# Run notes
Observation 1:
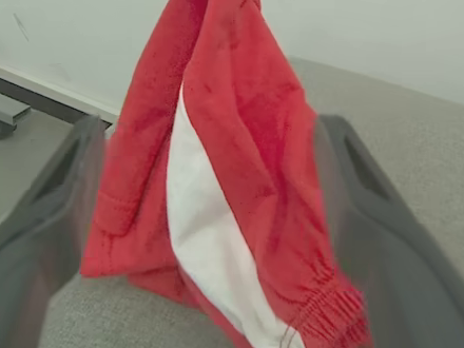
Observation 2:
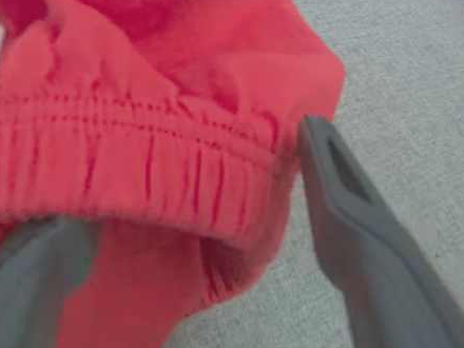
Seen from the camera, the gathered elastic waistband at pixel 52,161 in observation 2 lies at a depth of 8.3 cm.
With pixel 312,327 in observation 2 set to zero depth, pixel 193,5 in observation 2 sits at -6.0 cm.
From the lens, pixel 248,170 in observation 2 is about 10.0 cm away.
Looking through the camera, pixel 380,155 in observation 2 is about 22.3 cm away.
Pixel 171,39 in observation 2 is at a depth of 11.2 cm.
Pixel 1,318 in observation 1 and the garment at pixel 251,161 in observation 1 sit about 16.0 cm from each other.
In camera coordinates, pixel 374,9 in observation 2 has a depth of 28.1 cm.
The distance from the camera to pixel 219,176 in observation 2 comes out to 9.7 cm.
